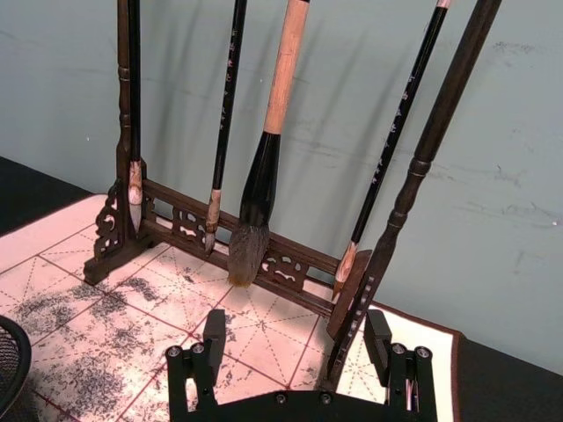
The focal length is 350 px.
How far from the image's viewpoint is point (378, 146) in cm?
34.8

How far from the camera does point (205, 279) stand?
0.388m

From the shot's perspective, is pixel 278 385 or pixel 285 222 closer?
pixel 278 385

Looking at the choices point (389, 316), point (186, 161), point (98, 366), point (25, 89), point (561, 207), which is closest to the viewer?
point (98, 366)

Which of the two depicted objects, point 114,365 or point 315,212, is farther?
point 315,212

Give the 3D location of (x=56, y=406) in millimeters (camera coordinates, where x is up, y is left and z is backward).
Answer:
(-140, 159, -246)

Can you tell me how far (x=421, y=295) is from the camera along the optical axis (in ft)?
1.296

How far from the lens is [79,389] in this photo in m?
0.258

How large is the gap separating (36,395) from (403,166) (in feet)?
1.193

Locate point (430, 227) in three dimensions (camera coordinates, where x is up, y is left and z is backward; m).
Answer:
(-0.017, -0.158, -0.362)

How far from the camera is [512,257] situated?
347mm

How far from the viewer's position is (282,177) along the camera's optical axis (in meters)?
0.398

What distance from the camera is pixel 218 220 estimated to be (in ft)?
1.016

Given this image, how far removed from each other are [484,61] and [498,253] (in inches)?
7.39

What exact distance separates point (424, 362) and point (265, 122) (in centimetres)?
17.3

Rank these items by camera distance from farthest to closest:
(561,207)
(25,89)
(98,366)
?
(25,89) > (561,207) > (98,366)

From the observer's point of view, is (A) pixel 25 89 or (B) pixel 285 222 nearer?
(B) pixel 285 222

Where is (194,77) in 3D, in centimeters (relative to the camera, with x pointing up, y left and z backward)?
(14.8, 9.4, -38.2)

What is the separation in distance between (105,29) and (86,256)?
25.9 centimetres

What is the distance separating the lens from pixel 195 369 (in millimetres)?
129

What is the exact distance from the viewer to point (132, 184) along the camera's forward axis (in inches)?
12.44

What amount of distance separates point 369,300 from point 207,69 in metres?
0.288

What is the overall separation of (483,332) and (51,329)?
44.0cm
